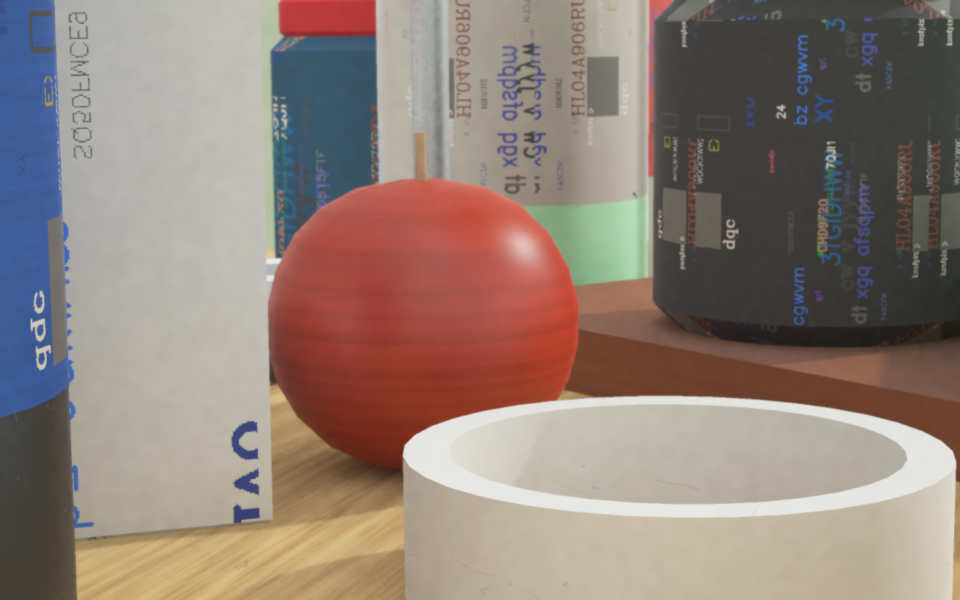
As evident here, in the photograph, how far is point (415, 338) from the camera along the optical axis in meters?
0.378

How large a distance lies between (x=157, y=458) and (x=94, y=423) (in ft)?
0.045

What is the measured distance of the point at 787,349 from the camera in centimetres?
45.8

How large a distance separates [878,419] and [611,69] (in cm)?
26.5

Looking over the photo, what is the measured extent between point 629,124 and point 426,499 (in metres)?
0.314

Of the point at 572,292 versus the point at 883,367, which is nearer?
the point at 572,292

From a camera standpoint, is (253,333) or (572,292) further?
(572,292)

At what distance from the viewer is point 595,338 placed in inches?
19.17

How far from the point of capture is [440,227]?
1.264ft

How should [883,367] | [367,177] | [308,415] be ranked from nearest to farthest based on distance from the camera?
[308,415], [883,367], [367,177]

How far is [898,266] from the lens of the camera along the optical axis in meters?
0.453

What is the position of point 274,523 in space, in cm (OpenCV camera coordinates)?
(-3.9, 4.3, 36.6)

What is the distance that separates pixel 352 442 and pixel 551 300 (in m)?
0.051

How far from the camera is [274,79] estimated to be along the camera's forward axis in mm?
723

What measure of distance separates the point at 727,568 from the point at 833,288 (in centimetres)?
18.8

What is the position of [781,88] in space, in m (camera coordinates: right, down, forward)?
(0.071, -0.050, 0.449)

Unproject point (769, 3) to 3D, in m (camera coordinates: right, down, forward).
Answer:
(0.069, -0.070, 0.452)

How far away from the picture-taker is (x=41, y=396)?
0.918ft

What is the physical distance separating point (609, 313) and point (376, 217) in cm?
14.4

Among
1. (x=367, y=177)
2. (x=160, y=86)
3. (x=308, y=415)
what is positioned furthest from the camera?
(x=367, y=177)

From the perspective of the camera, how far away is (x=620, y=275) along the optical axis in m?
0.600

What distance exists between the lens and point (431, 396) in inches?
15.02
